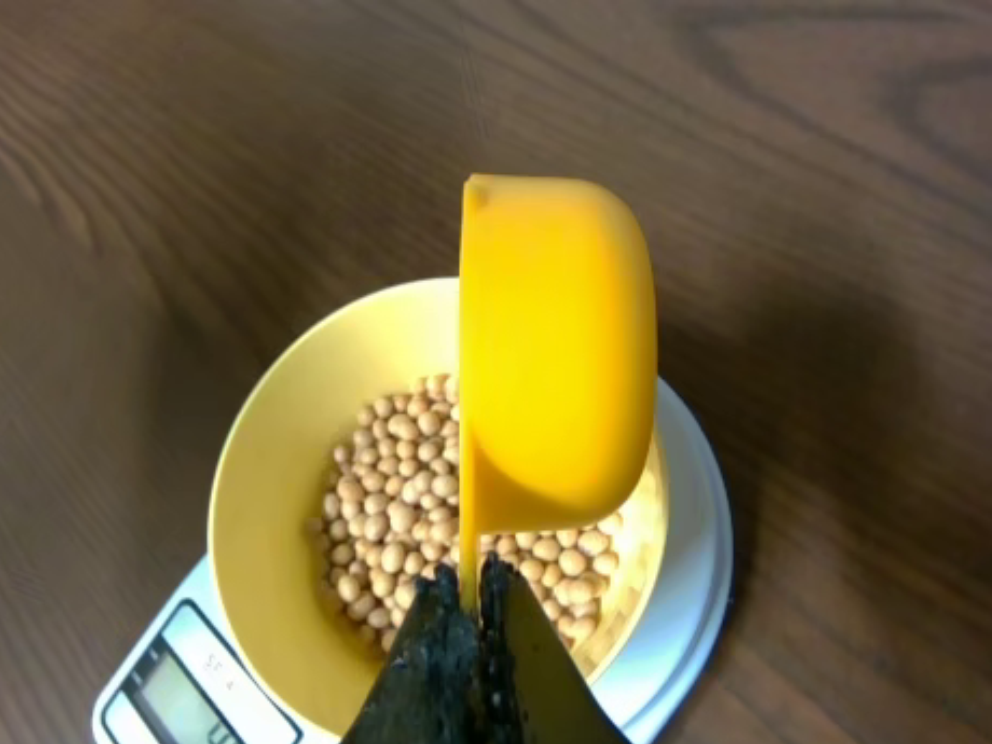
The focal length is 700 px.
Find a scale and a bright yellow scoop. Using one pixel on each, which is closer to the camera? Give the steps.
Scale: pixel (188, 721), depth ≈ 23.7 cm
Bright yellow scoop: pixel (557, 298), depth ≈ 10.1 cm
Compare the depths: 10.1 < 23.7
Answer: bright yellow scoop
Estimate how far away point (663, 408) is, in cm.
21.2
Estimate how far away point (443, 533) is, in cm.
19.9
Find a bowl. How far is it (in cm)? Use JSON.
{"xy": [384, 341], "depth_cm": 20.7}
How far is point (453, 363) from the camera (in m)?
0.214
